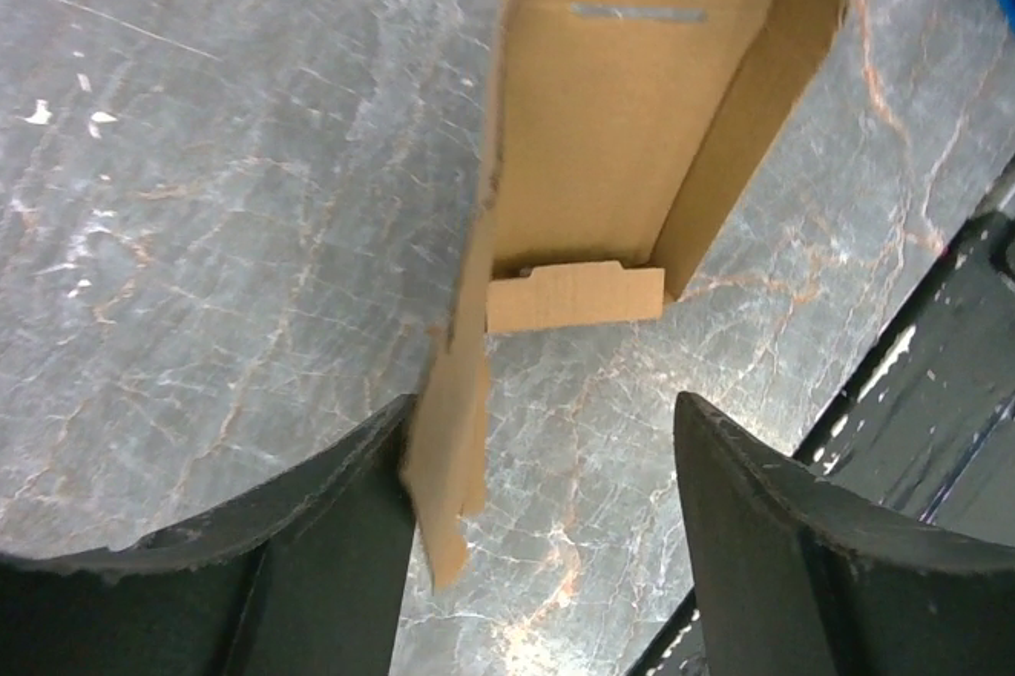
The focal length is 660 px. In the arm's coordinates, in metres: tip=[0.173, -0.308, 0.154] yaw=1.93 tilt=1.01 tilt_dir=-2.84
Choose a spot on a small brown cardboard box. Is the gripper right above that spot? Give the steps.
Small brown cardboard box: pixel (661, 51)
Spot straight below the gripper: (518, 412)
Error right in the picture ≈ 0.037 m
Error up in the picture ≈ 0.106 m
Picture right, in the arm's axes = (cos(yaw), sin(yaw)) = (cos(1.93), sin(1.93)) = (-0.352, 0.936)
Picture up, in the arm's axes = (-sin(yaw), cos(yaw)) = (-0.936, -0.352)
Move = error right * picture right + error up * picture up = 0.037 * (-0.352, 0.936) + 0.106 * (-0.936, -0.352) = (-0.112, -0.003) m
Goal = tip + move = (0.173, -0.308) + (-0.112, -0.003) = (0.061, -0.311) m
Distance to move = sqrt((-0.112)^2 + (-0.003)^2) = 0.112 m
Lined up (within 0.02 m)? 0.112 >= 0.02, so no
